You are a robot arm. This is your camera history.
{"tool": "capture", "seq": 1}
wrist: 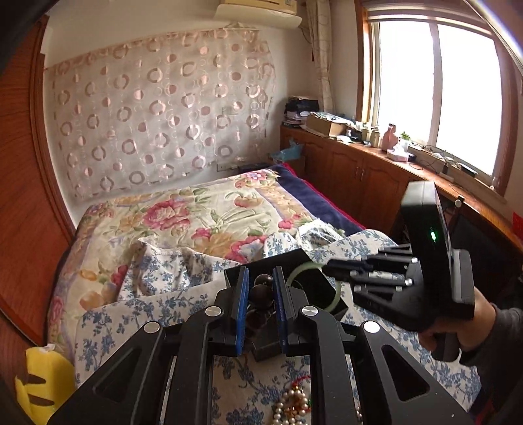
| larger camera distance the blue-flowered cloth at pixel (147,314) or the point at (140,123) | point at (140,123) |
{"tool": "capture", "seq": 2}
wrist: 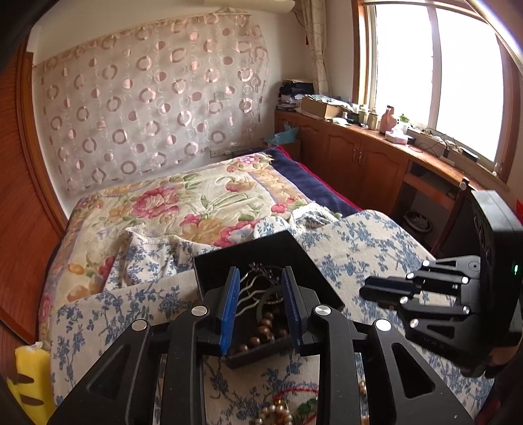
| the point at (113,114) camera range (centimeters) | 123 |
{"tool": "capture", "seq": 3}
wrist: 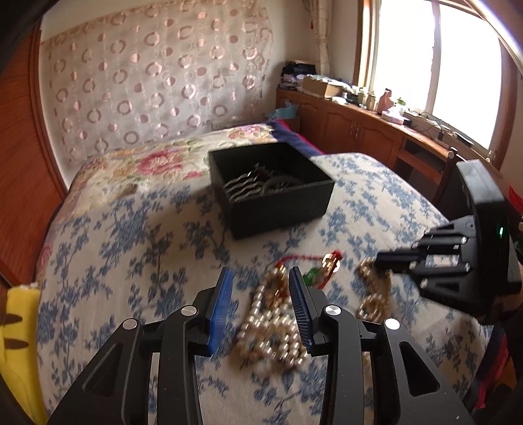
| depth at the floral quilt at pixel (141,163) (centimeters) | 97 |
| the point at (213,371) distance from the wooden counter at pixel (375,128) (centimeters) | 152 |
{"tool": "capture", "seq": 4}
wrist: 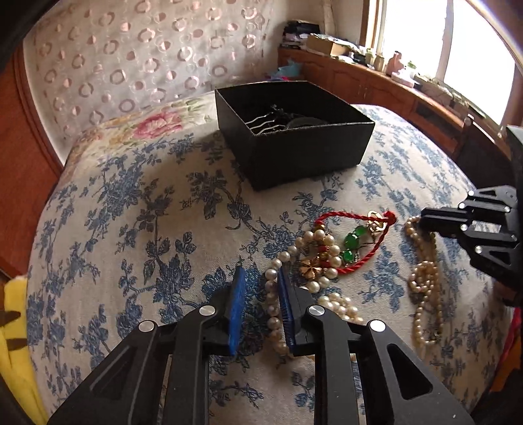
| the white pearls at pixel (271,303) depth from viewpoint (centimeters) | 12 |
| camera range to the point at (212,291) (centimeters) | 12 |
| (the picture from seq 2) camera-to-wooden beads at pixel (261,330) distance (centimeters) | 18 |
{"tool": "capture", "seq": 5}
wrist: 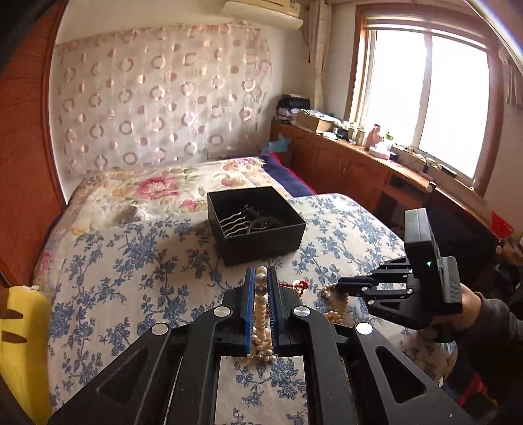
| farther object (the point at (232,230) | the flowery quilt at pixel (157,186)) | flowery quilt at pixel (157,186) |
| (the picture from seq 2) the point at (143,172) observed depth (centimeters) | 168 |
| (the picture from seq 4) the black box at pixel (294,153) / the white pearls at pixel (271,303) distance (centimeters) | 11 |
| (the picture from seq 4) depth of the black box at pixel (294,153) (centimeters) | 15 |
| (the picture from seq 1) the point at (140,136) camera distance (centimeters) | 149 |
